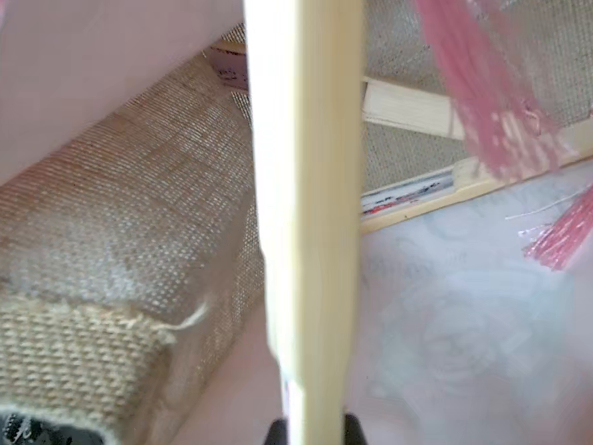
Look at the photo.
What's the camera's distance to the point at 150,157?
149 mm
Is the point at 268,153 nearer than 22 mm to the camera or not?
no
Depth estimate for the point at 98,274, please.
114 mm
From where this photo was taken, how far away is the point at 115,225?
124 mm
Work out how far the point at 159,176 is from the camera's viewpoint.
146 mm
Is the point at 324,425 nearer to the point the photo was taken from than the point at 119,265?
yes
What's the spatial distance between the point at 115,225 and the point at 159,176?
27 mm
